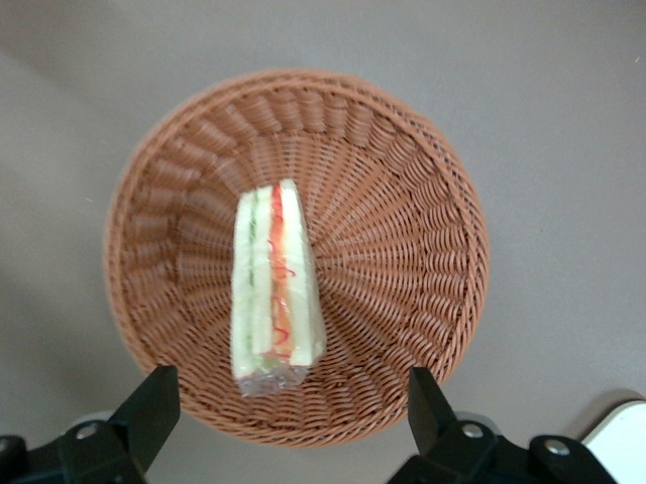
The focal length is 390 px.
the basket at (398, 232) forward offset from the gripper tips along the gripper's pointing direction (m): 0.185
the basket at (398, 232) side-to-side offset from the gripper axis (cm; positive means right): +7.6
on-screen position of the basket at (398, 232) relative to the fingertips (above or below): above
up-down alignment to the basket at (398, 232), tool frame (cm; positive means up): +3.5
